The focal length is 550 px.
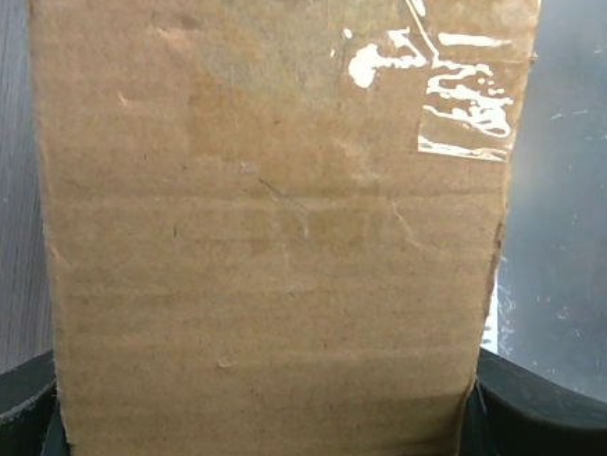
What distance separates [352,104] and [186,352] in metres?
0.040

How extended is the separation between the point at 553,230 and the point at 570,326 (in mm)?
90

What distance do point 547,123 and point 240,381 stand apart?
528 mm

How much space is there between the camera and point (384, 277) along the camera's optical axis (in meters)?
0.076

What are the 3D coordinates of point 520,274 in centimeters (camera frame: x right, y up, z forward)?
(19.1, -4.1, 48.6)

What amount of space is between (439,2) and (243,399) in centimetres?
5.9

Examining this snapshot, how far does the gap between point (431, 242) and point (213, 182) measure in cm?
3.1

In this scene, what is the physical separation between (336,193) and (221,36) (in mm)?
24

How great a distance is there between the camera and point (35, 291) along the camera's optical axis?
30.0 cm

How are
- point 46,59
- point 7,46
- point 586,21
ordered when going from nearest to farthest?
point 46,59, point 7,46, point 586,21

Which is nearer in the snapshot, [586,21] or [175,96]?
[175,96]

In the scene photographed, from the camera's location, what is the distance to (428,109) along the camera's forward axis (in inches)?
2.81

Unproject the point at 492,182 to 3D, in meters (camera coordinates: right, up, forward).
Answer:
(0.026, 0.006, 0.076)

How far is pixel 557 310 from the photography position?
19.85 inches

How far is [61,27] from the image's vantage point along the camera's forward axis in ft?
0.204

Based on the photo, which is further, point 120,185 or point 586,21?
point 586,21

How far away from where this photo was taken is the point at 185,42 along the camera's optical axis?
65 mm

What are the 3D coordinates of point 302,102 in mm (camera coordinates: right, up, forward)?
(0, 16, 68)

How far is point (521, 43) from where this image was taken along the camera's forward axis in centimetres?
7.1

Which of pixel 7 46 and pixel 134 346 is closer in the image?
pixel 134 346

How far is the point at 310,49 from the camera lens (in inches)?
2.63

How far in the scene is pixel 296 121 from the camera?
6.9cm

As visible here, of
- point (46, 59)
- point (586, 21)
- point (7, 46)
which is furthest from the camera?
point (586, 21)
